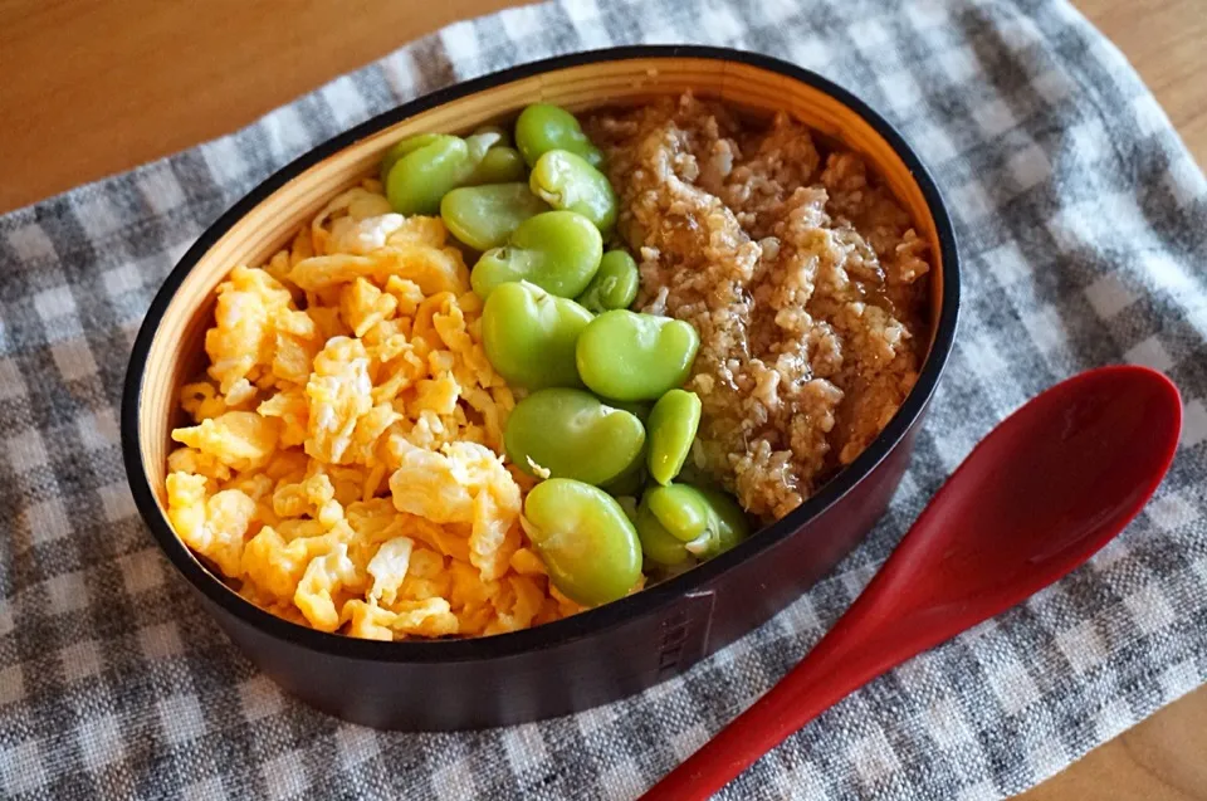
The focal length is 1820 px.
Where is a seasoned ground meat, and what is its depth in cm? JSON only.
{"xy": [771, 288], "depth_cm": 36.5}
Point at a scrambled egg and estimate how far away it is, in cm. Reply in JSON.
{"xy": [360, 438], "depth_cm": 35.2}
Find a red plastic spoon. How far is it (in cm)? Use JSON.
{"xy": [975, 551], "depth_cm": 36.8}
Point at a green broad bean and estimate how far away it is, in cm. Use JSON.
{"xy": [572, 436], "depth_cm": 34.6}
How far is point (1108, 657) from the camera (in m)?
0.365
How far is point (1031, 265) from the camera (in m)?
0.419
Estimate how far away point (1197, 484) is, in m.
0.384
